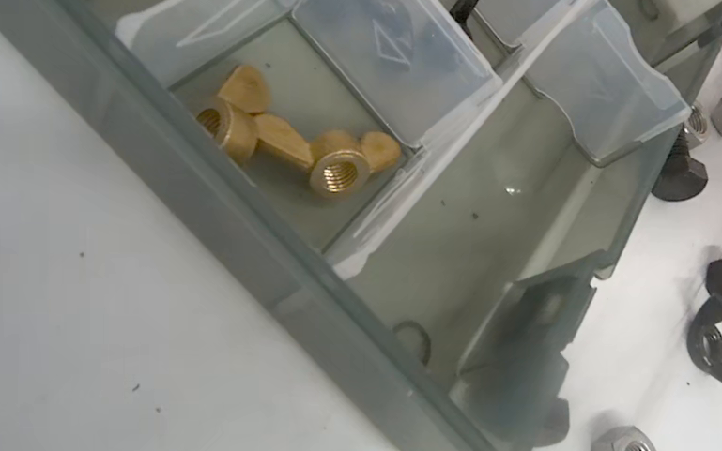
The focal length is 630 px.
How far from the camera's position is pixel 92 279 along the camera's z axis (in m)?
0.18

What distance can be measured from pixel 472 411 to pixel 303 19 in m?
0.13

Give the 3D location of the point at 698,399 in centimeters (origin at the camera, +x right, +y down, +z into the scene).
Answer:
(14.8, 7.3, 26.3)

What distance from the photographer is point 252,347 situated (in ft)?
0.63

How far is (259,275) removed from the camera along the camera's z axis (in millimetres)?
177

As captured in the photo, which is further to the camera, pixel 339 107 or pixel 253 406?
pixel 339 107

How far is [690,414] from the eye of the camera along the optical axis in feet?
0.85

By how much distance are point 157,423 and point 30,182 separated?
0.211ft

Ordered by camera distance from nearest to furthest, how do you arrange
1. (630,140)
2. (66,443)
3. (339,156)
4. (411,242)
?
(66,443) → (339,156) → (411,242) → (630,140)

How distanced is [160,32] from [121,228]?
0.06 m

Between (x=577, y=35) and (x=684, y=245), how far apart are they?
12.2 cm

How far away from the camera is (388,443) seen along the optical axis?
0.20m

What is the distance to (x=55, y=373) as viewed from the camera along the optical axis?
0.17m

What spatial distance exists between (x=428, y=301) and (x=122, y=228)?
3.62 inches

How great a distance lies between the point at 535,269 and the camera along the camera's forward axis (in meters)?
0.23

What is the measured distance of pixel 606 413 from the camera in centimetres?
24.0

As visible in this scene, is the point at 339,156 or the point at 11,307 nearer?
the point at 11,307

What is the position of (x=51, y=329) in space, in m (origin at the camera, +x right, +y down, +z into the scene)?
(-0.069, 0.021, 0.177)

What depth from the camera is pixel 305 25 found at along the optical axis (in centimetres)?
22.0

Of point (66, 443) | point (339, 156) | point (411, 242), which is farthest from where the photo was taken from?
point (411, 242)

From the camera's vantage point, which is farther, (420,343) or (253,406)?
(420,343)

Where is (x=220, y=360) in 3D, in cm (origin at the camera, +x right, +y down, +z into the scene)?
(-3.5, 3.2, 19.0)

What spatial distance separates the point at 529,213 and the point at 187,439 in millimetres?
138
